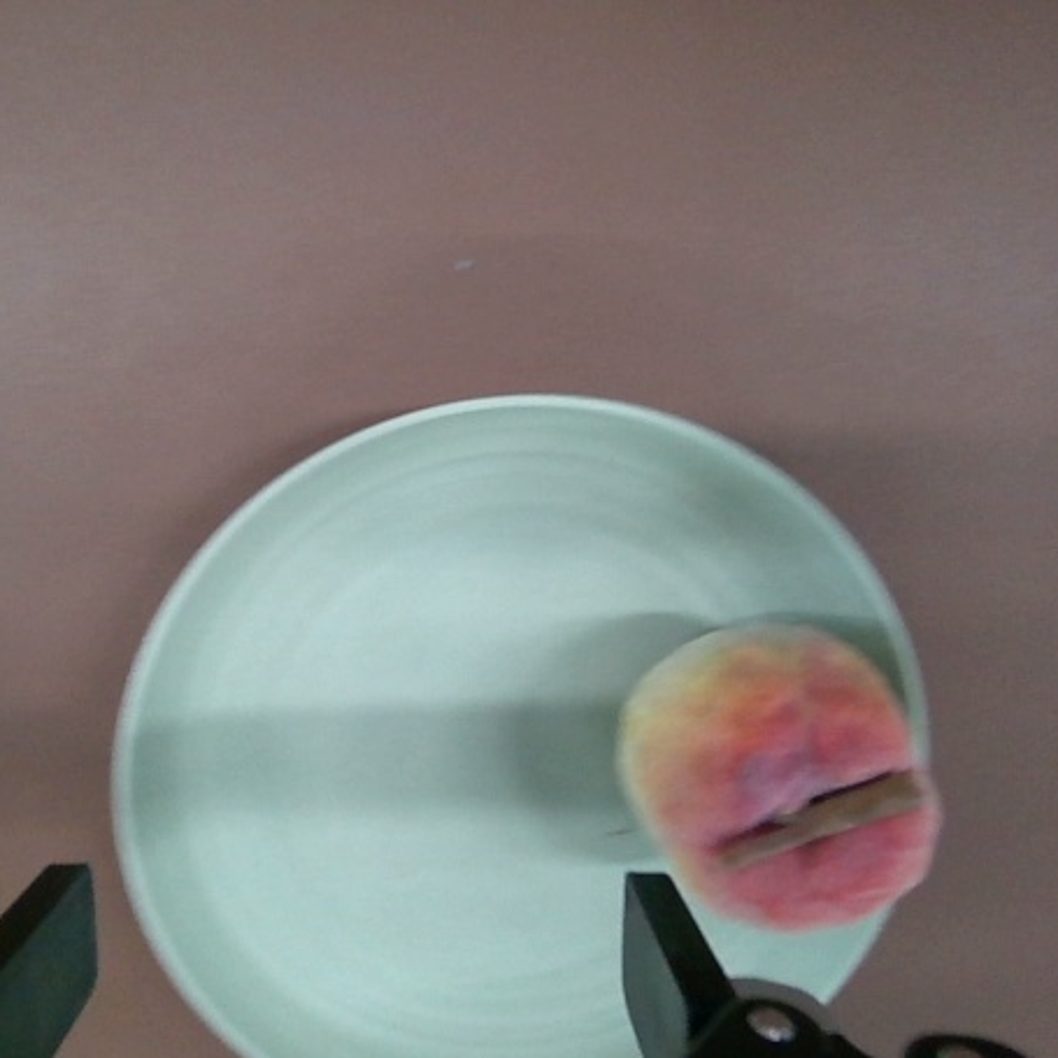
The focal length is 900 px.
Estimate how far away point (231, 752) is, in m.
0.266
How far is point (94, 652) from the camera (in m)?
0.268
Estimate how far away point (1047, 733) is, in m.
0.278
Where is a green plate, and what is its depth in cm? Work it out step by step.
Position in the image: (375, 698)
Endpoints: (228, 1045), (728, 445)
Size in the image = sqrt((728 - 228)^2 + (1045 - 445)^2) = 781 px
Physical size: about 22.2 cm
Depth = focal length * physical size / size in the image = 900 * 22.2 / 781 = 25.6 cm
